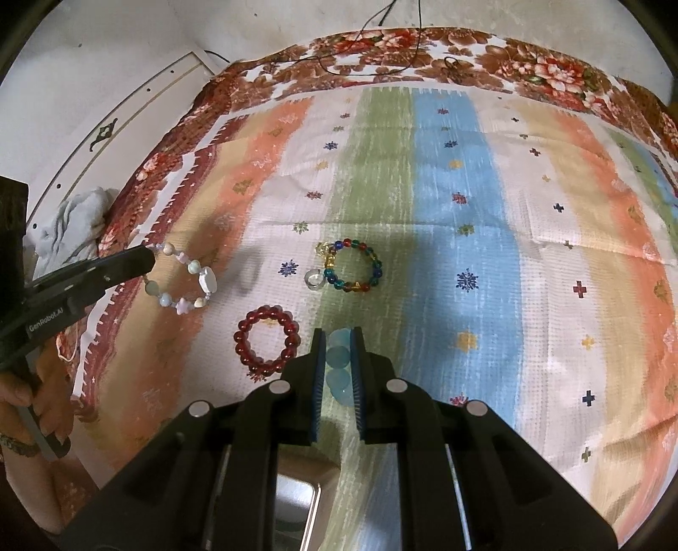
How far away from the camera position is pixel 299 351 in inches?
9.45

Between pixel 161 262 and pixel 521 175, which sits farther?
pixel 161 262

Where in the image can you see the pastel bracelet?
(186, 279)

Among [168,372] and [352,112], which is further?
[352,112]

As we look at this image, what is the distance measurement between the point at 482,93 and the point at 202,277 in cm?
62.1

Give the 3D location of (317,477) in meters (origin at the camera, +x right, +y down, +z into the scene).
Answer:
(-0.014, 0.134, 0.133)

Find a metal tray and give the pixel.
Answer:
[297, 504]

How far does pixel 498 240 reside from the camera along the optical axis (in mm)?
243

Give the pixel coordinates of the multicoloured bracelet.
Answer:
[351,269]

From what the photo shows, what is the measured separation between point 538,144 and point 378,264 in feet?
1.189

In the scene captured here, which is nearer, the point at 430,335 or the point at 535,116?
the point at 430,335

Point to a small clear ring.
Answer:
(315,279)

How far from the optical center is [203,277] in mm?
182

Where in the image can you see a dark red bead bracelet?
[265, 343]

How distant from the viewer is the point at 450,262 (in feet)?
0.810

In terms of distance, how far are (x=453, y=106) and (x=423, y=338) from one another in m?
0.442

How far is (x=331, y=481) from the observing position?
6.40 inches

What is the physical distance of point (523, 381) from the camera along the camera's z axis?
6.80 inches

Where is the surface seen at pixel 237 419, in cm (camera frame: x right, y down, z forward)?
(-2.8, 4.0, 5.9)

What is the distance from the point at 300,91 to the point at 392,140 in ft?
1.232

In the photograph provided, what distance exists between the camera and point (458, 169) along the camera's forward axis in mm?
306

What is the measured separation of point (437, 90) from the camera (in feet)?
1.410
